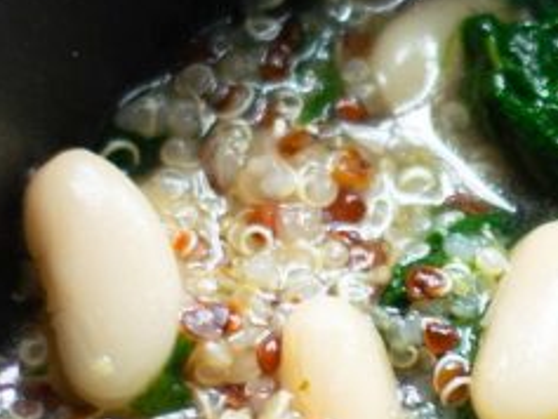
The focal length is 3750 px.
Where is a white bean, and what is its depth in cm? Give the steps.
Position in the image: (102, 276)
Endpoints: (74, 149), (130, 401)
Size in pixels = sqrt((130 - 74)^2 + (401 - 149)^2) = 258 px
Physical size ≈ 1.6 cm
Depth = focal length * physical size / size in pixels = 3750 * 1.6 / 258 = 23.3 cm
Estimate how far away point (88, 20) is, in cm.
24.8
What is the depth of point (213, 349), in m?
0.241
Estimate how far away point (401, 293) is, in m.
0.244
